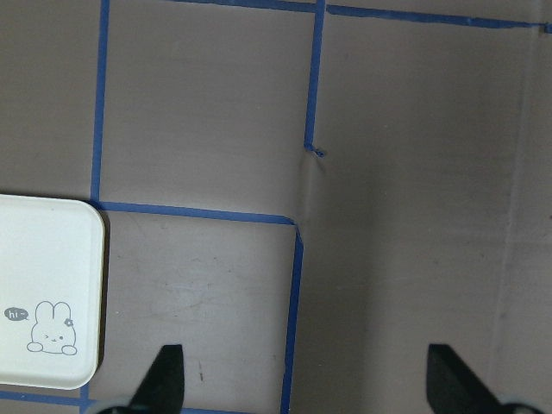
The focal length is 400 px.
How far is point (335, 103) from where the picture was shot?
0.456 m

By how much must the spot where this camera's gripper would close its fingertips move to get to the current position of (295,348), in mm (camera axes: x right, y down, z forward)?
(8, 108, 316)

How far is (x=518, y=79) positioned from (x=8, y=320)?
65.8cm

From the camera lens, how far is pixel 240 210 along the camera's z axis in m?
0.466

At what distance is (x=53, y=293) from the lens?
472 millimetres

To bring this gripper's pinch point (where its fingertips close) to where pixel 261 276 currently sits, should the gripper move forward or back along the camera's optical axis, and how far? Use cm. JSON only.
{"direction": "forward", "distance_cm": 31.0}

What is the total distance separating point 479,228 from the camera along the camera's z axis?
465 mm

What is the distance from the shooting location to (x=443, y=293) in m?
0.471

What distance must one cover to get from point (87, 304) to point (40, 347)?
79mm

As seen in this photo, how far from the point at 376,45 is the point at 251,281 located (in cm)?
30.6

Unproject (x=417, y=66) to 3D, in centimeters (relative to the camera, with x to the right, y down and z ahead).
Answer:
(15.8, -16.1, 45.2)

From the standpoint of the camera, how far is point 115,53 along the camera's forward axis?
1.488ft

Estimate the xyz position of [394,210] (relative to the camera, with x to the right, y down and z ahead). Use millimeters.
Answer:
(135, 3, 464)

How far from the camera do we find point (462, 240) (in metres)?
0.466

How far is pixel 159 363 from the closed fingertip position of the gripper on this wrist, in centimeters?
6.0

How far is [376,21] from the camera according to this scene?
0.449 metres

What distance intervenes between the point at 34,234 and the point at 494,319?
1.809 feet

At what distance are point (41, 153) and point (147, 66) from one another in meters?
0.159

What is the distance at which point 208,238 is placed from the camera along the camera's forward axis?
46.8cm

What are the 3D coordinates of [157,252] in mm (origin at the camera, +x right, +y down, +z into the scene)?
(-142, 51, 470)

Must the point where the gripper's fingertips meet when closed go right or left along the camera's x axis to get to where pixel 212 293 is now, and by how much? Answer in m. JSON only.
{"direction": "left", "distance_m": 0.090}

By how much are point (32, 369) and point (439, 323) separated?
490 mm
